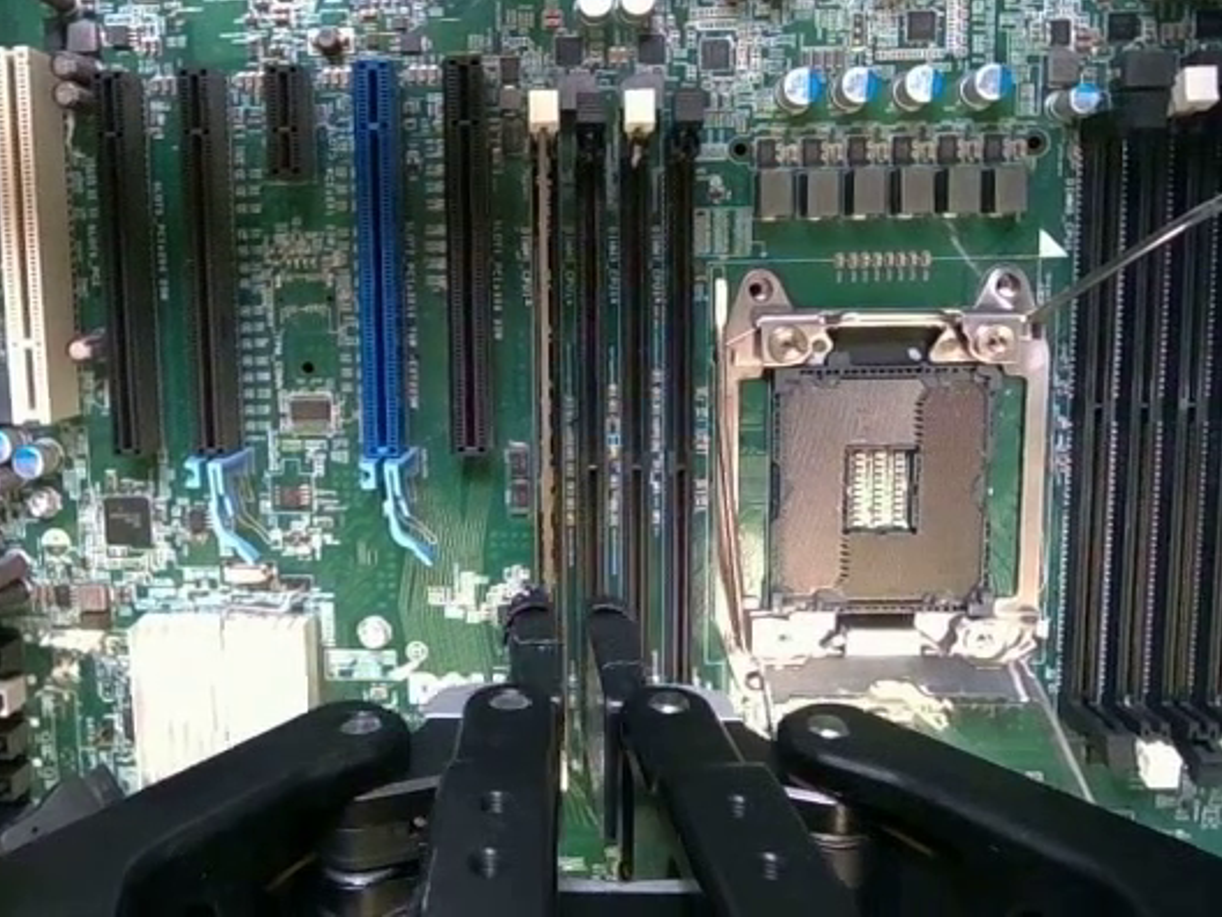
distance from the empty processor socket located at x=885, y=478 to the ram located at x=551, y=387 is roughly 8.1 centimeters
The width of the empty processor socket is 4.8 centimeters.
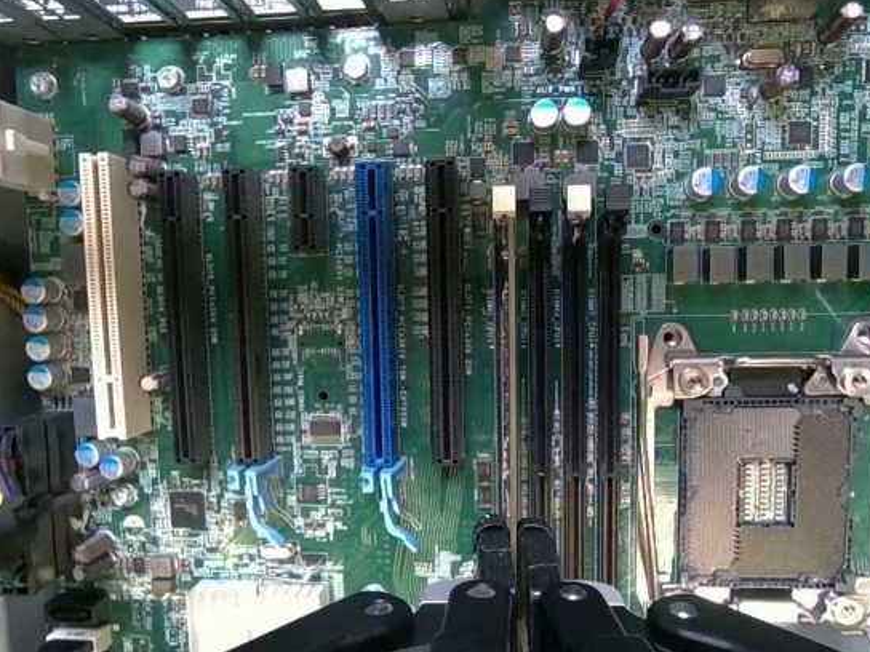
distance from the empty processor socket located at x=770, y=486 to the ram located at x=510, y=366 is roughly 8.7 centimeters
